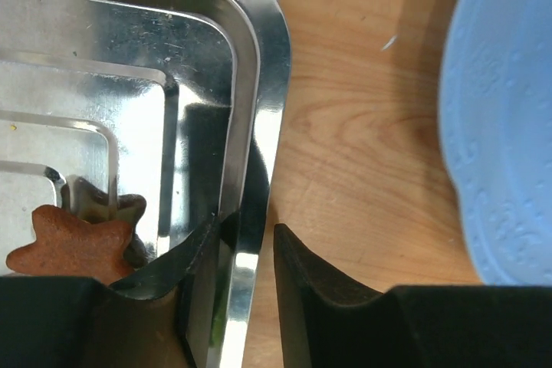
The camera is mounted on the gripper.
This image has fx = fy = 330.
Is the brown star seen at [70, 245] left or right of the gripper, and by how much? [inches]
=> left by 2.7 in
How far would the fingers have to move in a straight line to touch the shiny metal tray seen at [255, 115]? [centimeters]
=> about 5.2 cm
